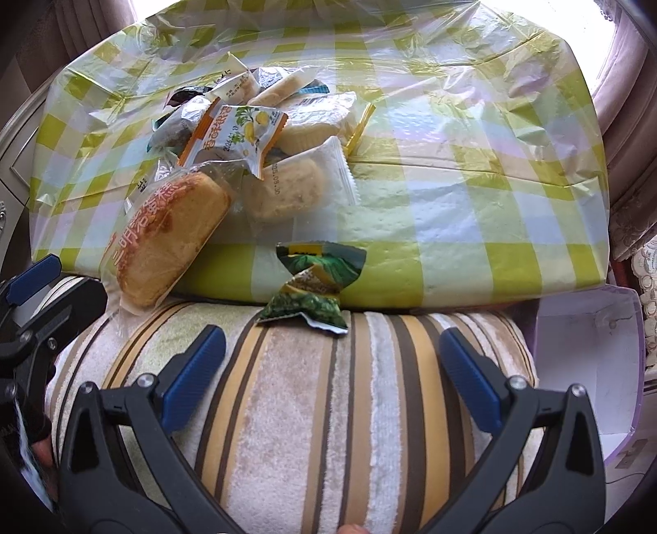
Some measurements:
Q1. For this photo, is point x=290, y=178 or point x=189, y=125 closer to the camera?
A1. point x=290, y=178

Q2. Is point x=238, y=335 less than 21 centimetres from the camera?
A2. yes

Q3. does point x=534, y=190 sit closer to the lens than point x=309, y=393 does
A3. no

